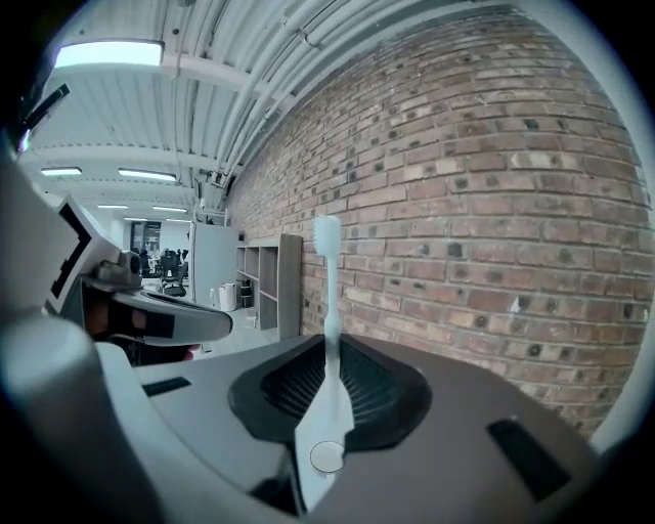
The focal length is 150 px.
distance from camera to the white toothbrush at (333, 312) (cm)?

11

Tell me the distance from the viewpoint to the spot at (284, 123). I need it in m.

1.08

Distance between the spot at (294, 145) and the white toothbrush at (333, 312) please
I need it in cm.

119

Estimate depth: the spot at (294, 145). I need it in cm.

91

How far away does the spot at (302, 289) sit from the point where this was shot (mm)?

806

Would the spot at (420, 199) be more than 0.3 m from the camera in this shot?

Yes.

